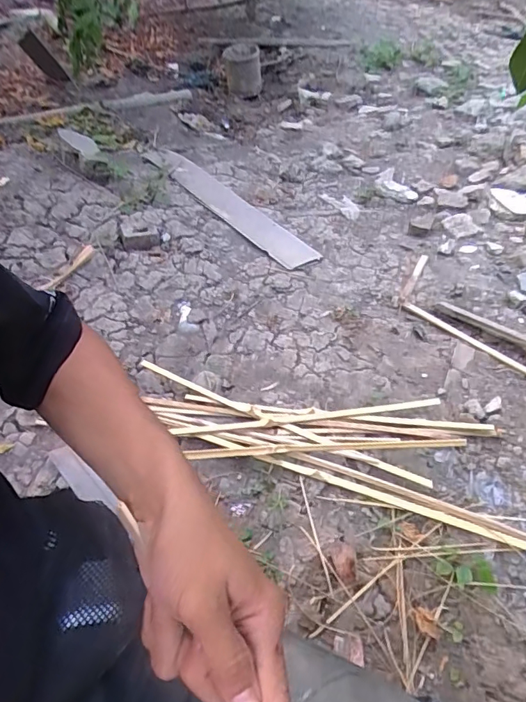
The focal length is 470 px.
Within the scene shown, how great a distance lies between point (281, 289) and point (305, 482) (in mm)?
531

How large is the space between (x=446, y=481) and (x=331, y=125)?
147.8 cm

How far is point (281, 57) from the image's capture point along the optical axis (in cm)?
214.6

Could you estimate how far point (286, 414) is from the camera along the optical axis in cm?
94.1

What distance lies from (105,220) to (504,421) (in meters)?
1.127

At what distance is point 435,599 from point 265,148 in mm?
1508

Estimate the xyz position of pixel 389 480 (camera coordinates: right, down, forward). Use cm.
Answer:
(22.9, 23.5, 86.0)

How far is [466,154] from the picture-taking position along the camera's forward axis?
1.616 meters

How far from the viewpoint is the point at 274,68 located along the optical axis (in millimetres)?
2135

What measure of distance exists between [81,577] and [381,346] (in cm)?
84.6

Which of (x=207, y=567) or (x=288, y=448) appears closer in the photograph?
(x=207, y=567)

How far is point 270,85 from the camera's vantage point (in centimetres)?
215.9

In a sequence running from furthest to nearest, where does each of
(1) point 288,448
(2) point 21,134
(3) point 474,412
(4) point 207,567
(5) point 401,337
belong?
(2) point 21,134
(5) point 401,337
(3) point 474,412
(1) point 288,448
(4) point 207,567

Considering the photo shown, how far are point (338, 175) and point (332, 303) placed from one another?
57.5 cm

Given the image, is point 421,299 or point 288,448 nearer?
point 288,448

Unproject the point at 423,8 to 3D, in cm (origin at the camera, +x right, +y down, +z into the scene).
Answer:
(77.2, -165.1, 228.4)

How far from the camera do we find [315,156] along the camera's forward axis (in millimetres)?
1615

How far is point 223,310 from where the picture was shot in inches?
45.28

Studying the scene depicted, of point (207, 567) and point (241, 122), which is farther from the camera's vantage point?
point (241, 122)

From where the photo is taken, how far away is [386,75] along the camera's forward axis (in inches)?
80.87

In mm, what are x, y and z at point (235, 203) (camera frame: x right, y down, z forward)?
(-85, -451, 1449)

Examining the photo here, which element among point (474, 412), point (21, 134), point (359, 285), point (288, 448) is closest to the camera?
point (288, 448)

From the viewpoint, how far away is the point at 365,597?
737mm
